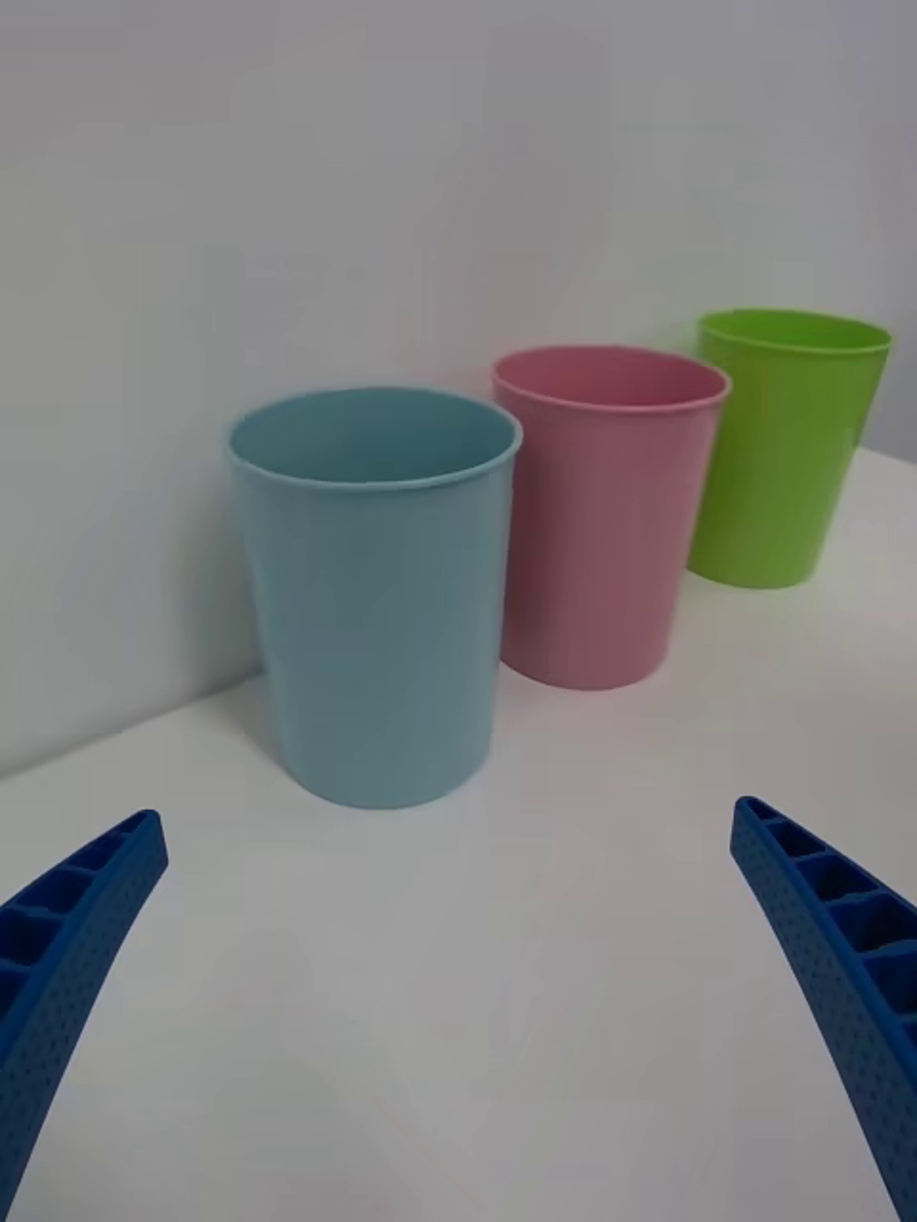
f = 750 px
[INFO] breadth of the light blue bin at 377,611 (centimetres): 14.4
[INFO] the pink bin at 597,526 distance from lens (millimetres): 505
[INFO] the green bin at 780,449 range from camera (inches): 25.2
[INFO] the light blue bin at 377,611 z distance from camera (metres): 0.396
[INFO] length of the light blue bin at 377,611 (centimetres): 26.9
